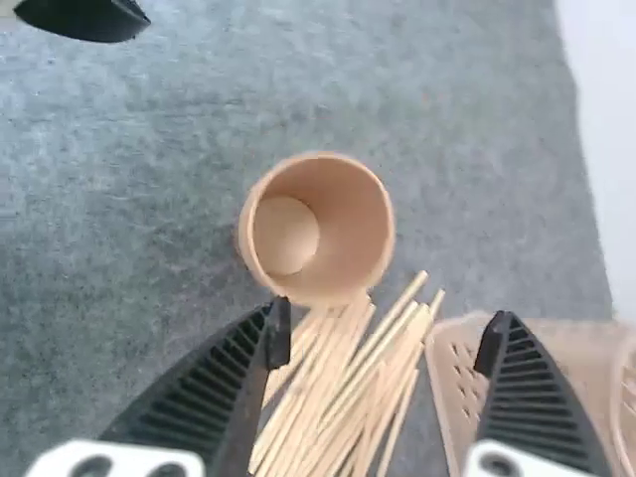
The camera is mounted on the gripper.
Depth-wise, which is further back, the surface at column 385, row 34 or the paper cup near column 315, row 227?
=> The surface at column 385, row 34
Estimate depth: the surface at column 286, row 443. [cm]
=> Around 29.5 cm
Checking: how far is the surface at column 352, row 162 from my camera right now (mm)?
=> Around 234 mm
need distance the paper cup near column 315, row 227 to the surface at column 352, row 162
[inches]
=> Around 3.3 in
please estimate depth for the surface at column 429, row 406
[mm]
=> Around 346 mm
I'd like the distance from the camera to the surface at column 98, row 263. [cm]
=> Around 27.1 cm
